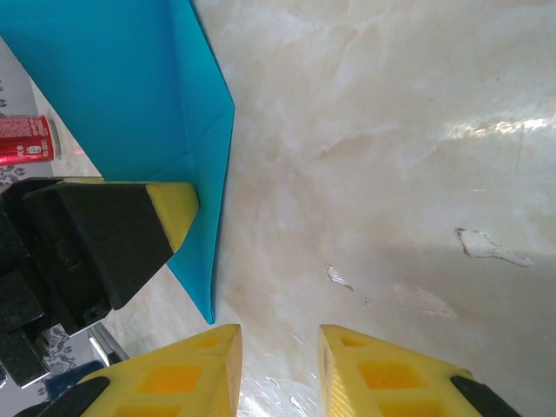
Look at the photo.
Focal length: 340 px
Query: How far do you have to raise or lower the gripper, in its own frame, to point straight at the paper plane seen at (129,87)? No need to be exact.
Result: Jog 56 mm up.
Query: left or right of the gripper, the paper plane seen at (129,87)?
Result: Pretty sure it's left.
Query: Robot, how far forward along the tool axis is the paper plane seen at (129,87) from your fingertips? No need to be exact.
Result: 104 mm in the pointing direction.
